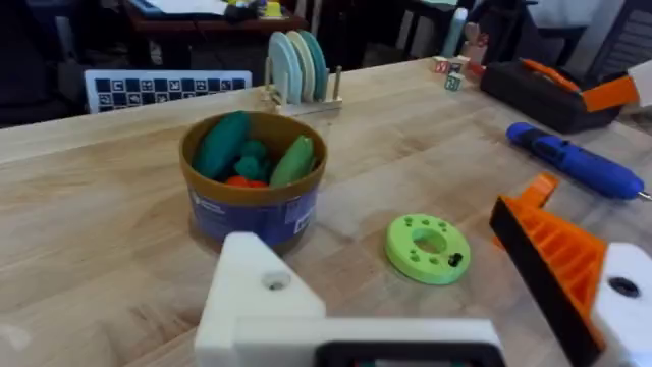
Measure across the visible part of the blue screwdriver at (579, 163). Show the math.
Physical size ≈ 4.3 cm
Edges: (573, 177), (586, 151)
Size in the image = √((586 − 573)² + (177 − 151)²) = 29 px
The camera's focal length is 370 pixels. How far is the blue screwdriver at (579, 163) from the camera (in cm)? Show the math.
Depth = focal length × physical size / size in the image = 370 × 4.3 / 29 = 54.9 cm
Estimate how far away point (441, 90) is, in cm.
80.8
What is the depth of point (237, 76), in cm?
155.0
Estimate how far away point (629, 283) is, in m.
0.11
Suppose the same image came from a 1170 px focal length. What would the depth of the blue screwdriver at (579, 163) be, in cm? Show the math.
Depth = focal length × physical size / size in the image = 1170 × 4.3 / 29 = 173.5 cm
